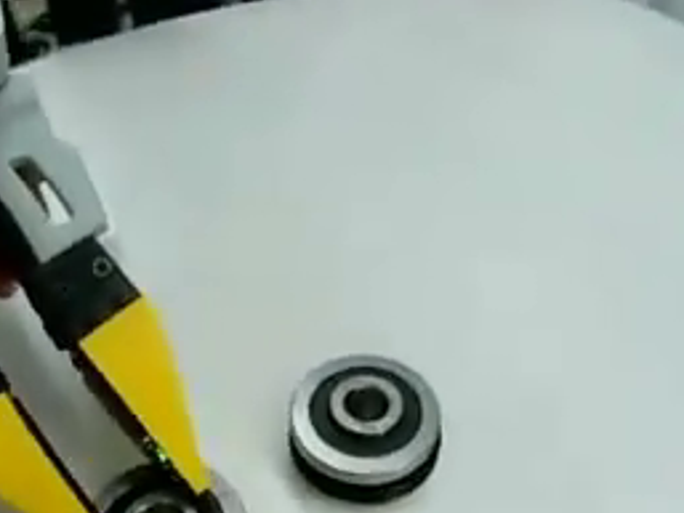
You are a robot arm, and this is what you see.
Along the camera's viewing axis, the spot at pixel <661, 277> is 237 millimeters out.
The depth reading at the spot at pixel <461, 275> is 229 millimeters.
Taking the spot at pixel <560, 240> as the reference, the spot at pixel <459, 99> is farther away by 134 millimeters.
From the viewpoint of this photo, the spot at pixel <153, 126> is 343 millimeters away.
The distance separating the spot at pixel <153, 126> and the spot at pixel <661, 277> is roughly 306 millimeters.
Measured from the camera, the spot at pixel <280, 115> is 351 millimeters away.
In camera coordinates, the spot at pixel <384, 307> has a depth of 212 millimeters.
